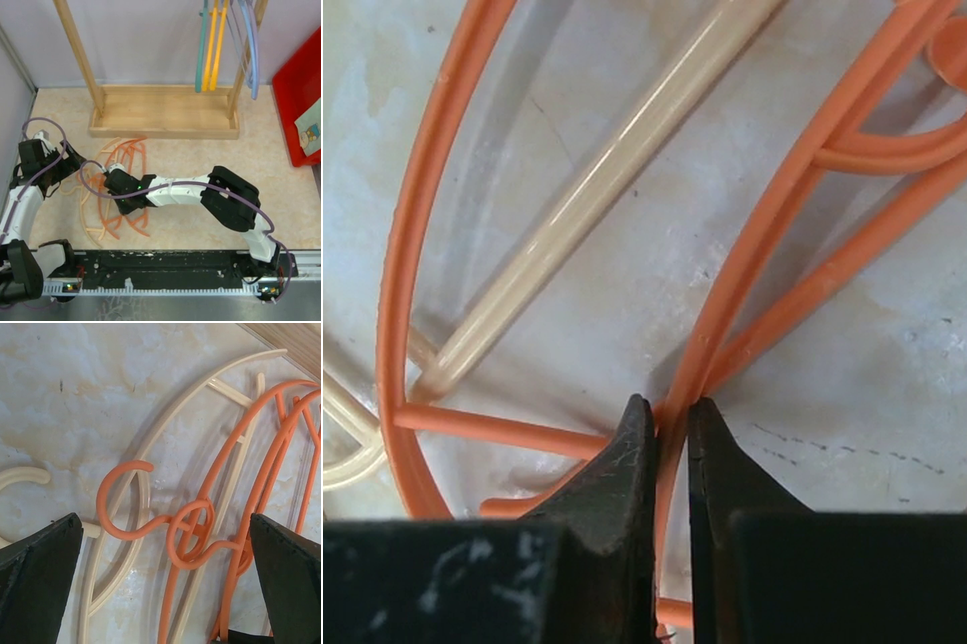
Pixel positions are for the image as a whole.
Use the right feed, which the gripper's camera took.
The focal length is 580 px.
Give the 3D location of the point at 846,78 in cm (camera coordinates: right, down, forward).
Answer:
(4.1, -4.9, 11.4)

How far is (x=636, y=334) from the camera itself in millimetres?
152

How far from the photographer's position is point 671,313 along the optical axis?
14.7cm

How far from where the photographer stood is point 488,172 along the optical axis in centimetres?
15.1

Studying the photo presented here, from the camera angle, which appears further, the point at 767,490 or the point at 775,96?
the point at 775,96

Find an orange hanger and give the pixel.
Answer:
[774, 229]

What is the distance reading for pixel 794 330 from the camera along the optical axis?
13.8cm

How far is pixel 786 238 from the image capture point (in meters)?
0.132

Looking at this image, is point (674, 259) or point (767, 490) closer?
point (767, 490)

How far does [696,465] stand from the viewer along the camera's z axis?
9.5 centimetres

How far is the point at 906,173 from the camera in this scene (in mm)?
116

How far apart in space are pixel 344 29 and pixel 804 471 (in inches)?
6.35

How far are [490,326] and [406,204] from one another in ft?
0.122

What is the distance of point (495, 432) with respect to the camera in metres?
0.168

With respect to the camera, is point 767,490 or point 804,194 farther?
point 804,194

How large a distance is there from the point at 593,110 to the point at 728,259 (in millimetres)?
47

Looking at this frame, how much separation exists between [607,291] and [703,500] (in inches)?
3.07

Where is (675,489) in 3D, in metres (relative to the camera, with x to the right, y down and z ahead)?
(0.006, 0.033, 0.113)
